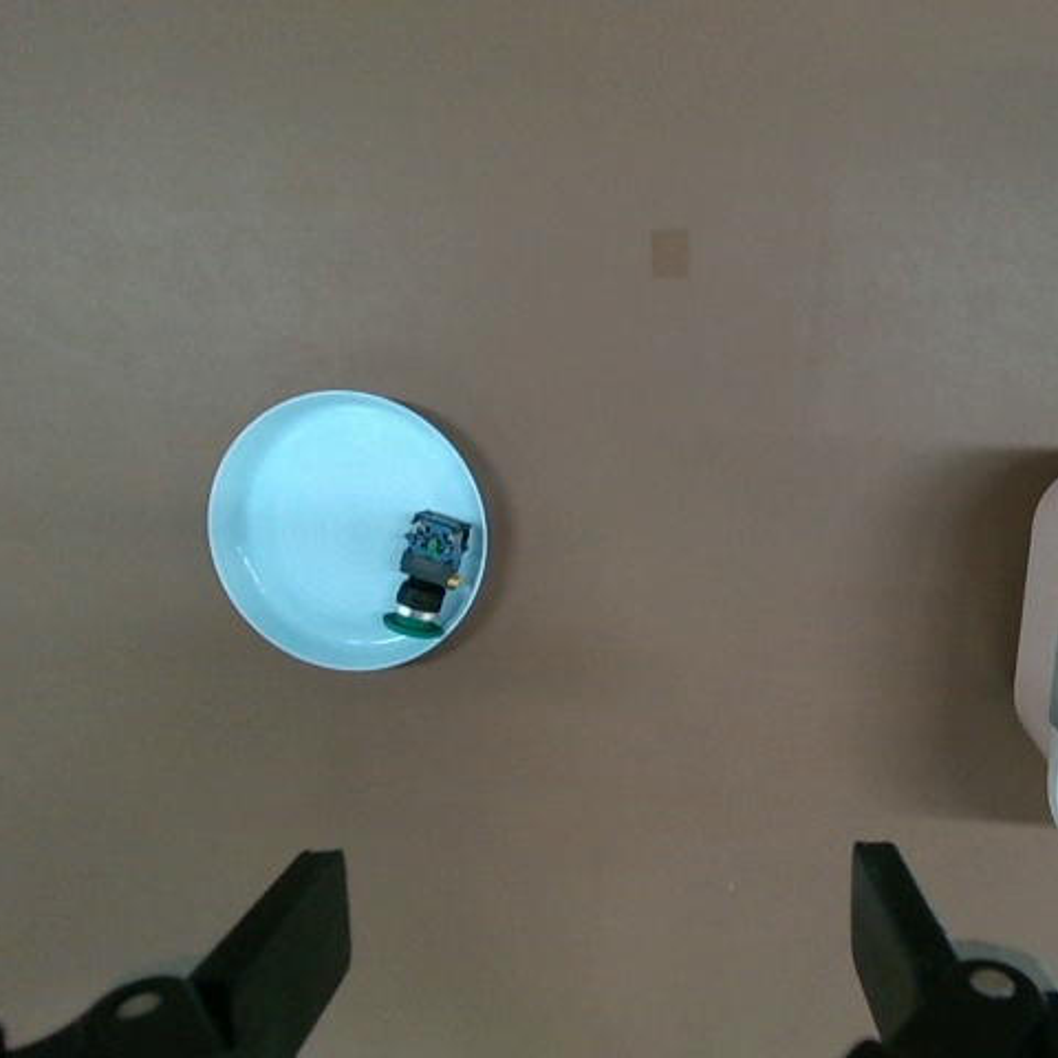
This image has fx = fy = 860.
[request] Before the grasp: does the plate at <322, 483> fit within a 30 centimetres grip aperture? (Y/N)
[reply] Y
